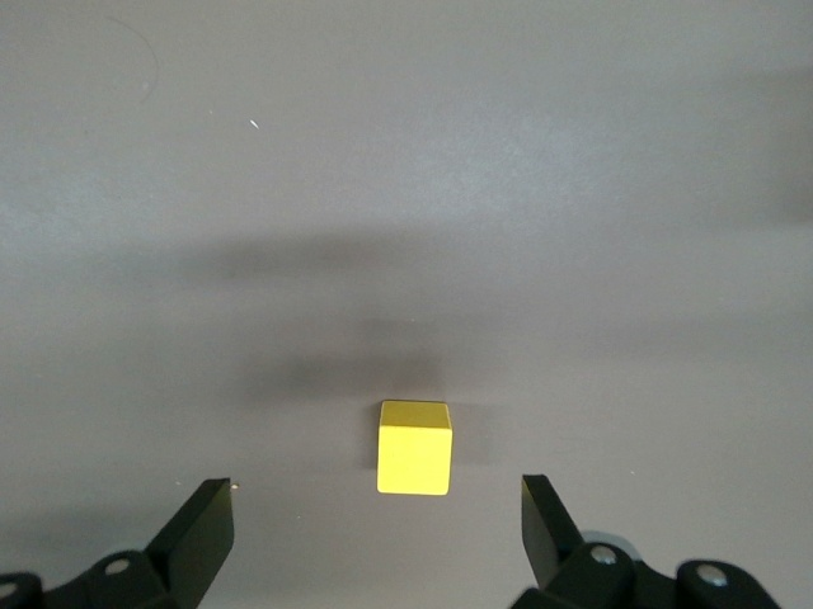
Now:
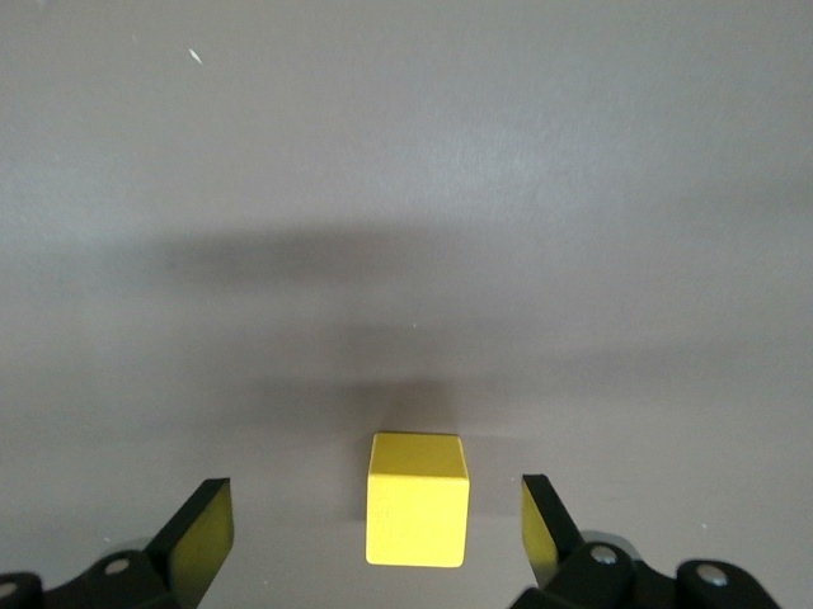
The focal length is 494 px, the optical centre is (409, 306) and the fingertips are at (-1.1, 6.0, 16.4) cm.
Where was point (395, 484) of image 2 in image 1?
[398, 433]
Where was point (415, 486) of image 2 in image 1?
[413, 435]
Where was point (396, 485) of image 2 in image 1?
[399, 434]
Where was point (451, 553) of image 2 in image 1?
[439, 485]
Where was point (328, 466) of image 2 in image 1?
[345, 426]
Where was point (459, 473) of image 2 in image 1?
[445, 426]
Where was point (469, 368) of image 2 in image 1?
[459, 347]
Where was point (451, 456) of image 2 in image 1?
[440, 417]
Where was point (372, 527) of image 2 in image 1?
[382, 472]
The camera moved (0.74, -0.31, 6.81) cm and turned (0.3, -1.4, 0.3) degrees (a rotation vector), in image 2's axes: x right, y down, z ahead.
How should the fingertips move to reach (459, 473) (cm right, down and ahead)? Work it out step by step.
Match in image 1: (445, 426)
Lens distortion: small
Corrected for the turn = (445, 426) rotated by (-0.3, 1.4, -0.3) degrees = (458, 429)
Parallax in y = 429 − 473 = -44 px
Pixels from centre = 429 − 306 = 123 px
Depth = (focal length × move down − pixels from centre × move ahead) ÷ parallax = (494 × (-0.31) − 123 × 6.81) ÷ (-44) = (-153.14 − 837.63) ÷ (-44) = -990.77 ÷ (-44) = 22.5 cm
Right of the camera = (x − centre x) × depth ÷ focal length = (459 − 409) × 22.5 ÷ 494 = 2.3 cm
Down from the camera = (y − centre y) × depth ÷ focal length = (473 − 306) × 22.5 ÷ 494 = 7.6 cm
From the fingertips = (right, down, depth) − fingertips = (2.3, 7.6, 22.5) − (-1.1, 6.0, 16.4) = (3.4, 1.6, 6.1) cm
Between the fingers? no
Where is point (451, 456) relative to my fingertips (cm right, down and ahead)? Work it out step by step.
Match in image 1: (440, 417)
Lens distortion: small
Corrected for the turn = (440, 417) rotated by (-0.3, 1.4, -0.3) degrees = (453, 420)
Parallax in y = 420 − 456 = -36 px
Pixels from centre = 420 − 306 = 114 px
Depth = (focal length × move down − pixels from centre × move ahead) ÷ parallax = (494 × (-0.31) − 114 × 6.81) ÷ (-36) = (-153.14 − 776.34) ÷ (-36) = -929.48 ÷ (-36) = 25.8 cm
Right of the camera = (x − centre x) × depth ÷ focal length = (451 − 409) × 25.8 ÷ 494 = 2.2 cm
Down from the camera = (y − centre y) × depth ÷ focal length = (456 − 306) × 25.8 ÷ 494 = 7.8 cm
From the fingertips = (right, down, depth) − fingertips = (2.2, 7.8, 25.8) − (-1.1, 6.0, 16.4) = (3.3, 1.8, 9.4) cm
Between the fingers? no
